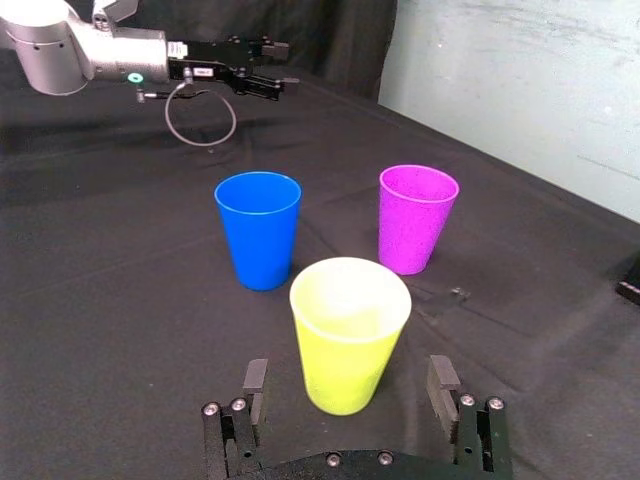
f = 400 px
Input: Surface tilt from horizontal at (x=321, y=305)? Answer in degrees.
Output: roughly 73 deg
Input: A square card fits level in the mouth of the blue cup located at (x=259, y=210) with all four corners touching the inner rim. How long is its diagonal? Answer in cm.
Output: roughly 6 cm
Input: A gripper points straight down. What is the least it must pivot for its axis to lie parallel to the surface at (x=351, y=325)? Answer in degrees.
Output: roughly 18 deg
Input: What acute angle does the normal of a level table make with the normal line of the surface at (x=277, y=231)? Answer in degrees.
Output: roughly 82 deg
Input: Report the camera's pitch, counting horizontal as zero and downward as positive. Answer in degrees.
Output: roughly 36 deg
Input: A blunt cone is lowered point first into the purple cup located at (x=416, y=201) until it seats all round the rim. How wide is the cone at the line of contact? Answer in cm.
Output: roughly 6 cm
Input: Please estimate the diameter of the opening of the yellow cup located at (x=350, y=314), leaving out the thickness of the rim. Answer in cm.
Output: roughly 6 cm
